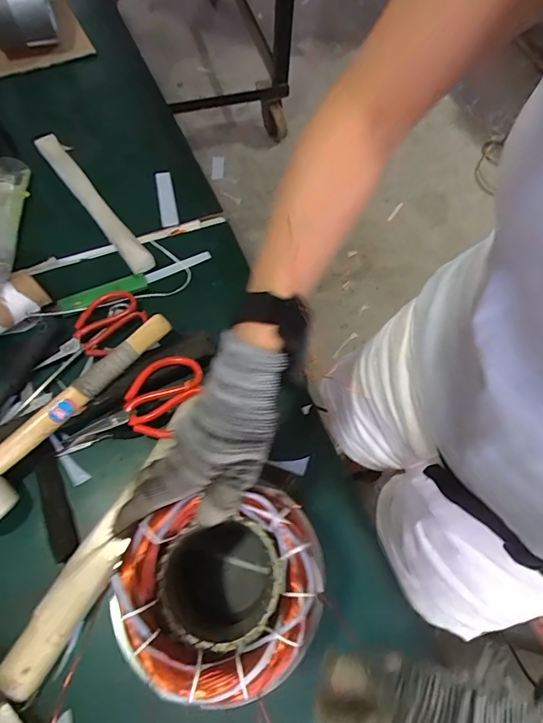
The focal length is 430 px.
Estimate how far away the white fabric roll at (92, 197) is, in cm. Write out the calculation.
Edge pixels: (43, 136), (148, 271)
True size across the view ≈ 25.3 cm
Size in pixels = √((148 - 43)² + (271 - 136)²) = 171 px
Depth = focal length · true size / size in pixels = 430 · 25.3 / 171 = 63.6 cm
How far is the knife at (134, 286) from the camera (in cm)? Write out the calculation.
Edge pixels: (56, 308), (210, 258)
True size across the view ≈ 22.3 cm
Size in pixels = √((210 - 56)² + (308 - 258)²) = 162 px
Depth = focal length · true size / size in pixels = 430 · 22.3 / 162 = 59.2 cm
